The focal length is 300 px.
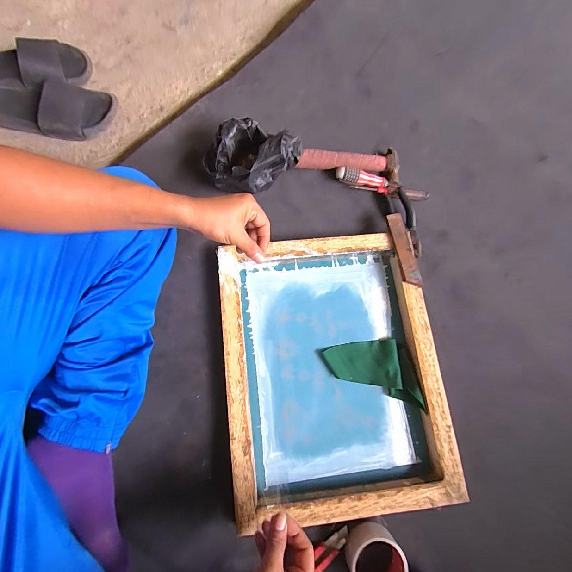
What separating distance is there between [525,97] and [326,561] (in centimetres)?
100.6

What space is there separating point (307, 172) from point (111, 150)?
1.426ft

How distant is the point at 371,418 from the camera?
1.762ft

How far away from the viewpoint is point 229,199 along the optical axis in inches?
16.85

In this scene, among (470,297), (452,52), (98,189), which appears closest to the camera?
(98,189)

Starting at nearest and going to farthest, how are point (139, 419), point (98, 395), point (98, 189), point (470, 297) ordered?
1. point (98, 189)
2. point (98, 395)
3. point (139, 419)
4. point (470, 297)

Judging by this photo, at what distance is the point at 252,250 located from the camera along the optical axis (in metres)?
0.455

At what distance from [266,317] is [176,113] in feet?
1.691

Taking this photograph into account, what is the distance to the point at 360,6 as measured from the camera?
0.719 meters

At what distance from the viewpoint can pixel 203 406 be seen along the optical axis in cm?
53.2

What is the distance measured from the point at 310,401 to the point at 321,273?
0.798ft

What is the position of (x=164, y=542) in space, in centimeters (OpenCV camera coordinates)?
(-19.1, 40.3, 46.7)

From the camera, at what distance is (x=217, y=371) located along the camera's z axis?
0.552 m

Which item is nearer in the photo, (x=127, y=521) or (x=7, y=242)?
(x=7, y=242)

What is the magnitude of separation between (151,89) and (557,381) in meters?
1.061

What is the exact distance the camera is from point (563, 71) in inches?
28.46

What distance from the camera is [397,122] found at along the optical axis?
0.672 m

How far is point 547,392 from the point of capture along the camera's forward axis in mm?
565

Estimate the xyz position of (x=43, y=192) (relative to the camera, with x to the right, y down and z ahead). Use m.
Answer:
(-0.270, -0.104, 0.331)

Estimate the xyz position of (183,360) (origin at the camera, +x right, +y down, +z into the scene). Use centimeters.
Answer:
(-19.0, 13.9, 55.2)

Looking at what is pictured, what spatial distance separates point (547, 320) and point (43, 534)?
89.5cm

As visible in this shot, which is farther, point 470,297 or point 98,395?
point 470,297

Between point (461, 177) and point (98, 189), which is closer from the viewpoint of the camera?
point (98, 189)
